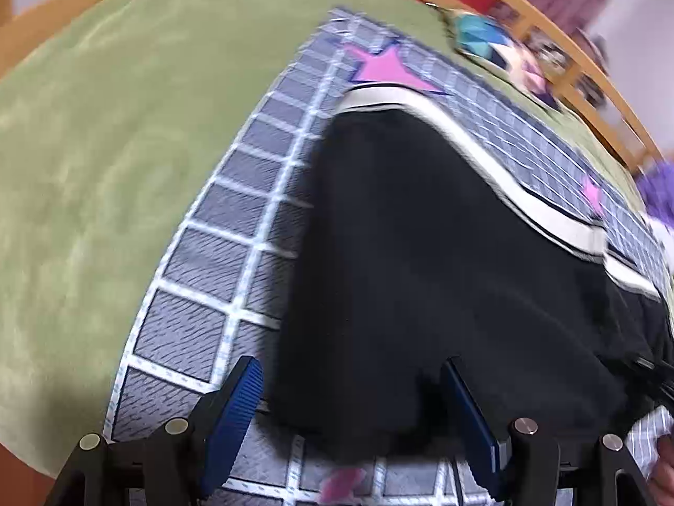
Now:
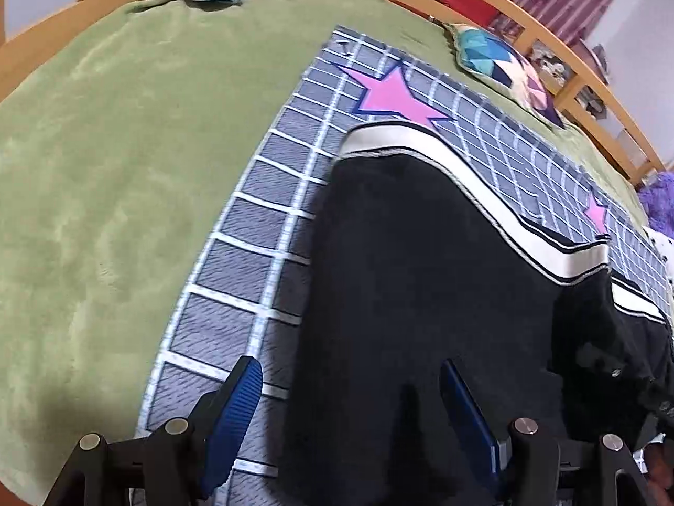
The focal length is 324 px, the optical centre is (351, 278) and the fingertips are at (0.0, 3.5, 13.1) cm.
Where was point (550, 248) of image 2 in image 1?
[547, 210]
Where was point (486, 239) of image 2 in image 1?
[480, 196]
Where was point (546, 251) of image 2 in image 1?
[543, 212]
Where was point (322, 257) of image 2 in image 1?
[318, 203]
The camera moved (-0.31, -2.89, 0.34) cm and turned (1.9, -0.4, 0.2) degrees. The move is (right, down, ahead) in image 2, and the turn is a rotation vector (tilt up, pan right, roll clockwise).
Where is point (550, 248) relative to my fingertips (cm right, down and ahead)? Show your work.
In image 1: (547, 210)
Lens distortion: too large to triangulate
Depth by eye ≈ 25.0 cm
Right of the camera ≈ 17.9 cm
Down from the camera ≈ -2.8 cm
From the fingertips = (right, down, depth) - fingertips = (17.9, -2.8, 25.0) - (0.0, 3.5, 13.1) = (17.9, -6.3, 11.9) cm
If I closed now, would that point be between the fingertips? no
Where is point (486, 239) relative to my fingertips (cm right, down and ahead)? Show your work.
In image 1: (480, 196)
Lens distortion: too large to triangulate
Depth by eye ≈ 21.1 cm
Right of the camera ≈ 9.4 cm
Down from the camera ≈ -2.8 cm
From the fingertips = (right, down, depth) - fingertips = (9.4, -2.8, 21.1) - (0.0, 3.5, 13.1) = (9.4, -6.3, 8.0) cm
If I closed now, would that point be between the fingertips? no
